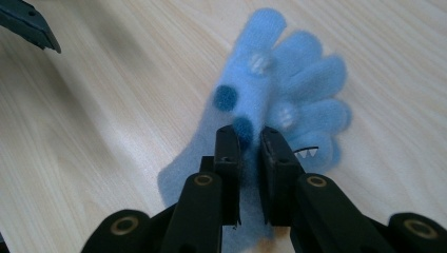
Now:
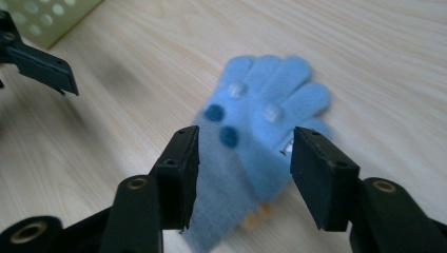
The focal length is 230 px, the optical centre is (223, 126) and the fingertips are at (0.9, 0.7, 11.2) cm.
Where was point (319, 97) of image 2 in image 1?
[339, 115]
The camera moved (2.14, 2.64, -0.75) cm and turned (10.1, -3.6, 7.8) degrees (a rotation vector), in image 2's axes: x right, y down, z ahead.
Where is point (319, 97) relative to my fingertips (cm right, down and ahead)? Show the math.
In image 1: (339, 115)
Lens distortion: small
Without the rotation = (339, 115) rotated by (-10.1, 3.6, -7.8) degrees = (358, 139)
Disparity in y = 139 − 97 = 42 px
Pixels from centre = 139 − 126 = 13 px
Depth = (focal length × move down − pixels from centre × move ahead) ÷ disparity = (230 × 2.64 − 13 × (-0.75)) ÷ 42 = (607.2 − (-9.75)) ÷ 42 = 616.95 ÷ 42 = 14.7 cm
Right of the camera = (x − centre x) × depth ÷ focal length = (319 − 223) × 14.7 ÷ 230 = 6.1 cm
Down from the camera = (y − centre y) × depth ÷ focal length = (97 − 126) × 14.7 ÷ 230 = -1.9 cm
From the fingertips = (right, down, depth) − fingertips = (6.1, -1.9, 14.7) − (0.9, 0.7, 11.2) = (5.2, -2.6, 3.5) cm
Is that point where the fingertips would close? no
